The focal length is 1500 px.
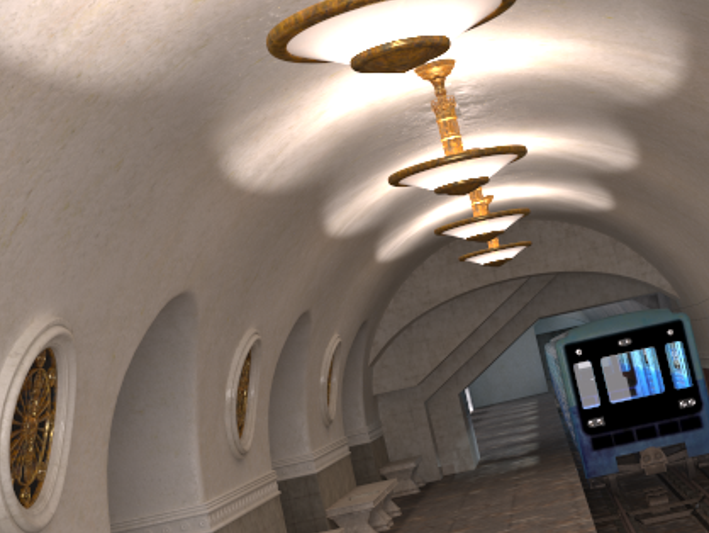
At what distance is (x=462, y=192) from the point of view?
10.6 m

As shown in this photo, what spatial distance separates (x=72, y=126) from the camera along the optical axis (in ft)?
23.6

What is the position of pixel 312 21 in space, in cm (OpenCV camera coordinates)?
(-15, -90, 549)

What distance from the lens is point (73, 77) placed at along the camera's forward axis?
22.2ft

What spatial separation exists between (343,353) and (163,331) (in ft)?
31.8

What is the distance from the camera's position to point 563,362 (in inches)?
945

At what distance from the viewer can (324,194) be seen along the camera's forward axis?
13615 mm

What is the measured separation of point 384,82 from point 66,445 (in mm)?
3587

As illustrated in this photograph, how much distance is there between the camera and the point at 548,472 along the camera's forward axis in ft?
75.6

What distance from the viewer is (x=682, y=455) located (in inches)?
972

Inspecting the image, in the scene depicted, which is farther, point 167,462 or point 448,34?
point 167,462

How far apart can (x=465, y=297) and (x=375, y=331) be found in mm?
1842

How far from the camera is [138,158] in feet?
27.6

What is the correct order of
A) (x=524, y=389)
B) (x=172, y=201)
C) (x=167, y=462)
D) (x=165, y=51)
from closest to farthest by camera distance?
(x=165, y=51)
(x=172, y=201)
(x=167, y=462)
(x=524, y=389)

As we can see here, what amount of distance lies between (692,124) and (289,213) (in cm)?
348

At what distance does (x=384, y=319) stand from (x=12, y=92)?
62.1 feet

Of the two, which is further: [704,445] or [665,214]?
[704,445]

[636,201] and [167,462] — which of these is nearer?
[167,462]

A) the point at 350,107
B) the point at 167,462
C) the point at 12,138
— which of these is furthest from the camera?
the point at 167,462

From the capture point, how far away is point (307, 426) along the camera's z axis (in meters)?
18.6

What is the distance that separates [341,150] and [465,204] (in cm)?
830

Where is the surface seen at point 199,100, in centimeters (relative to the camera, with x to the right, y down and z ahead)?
(-88, -94, 848)

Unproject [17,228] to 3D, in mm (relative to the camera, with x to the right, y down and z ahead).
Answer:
(-1647, -188, 7346)
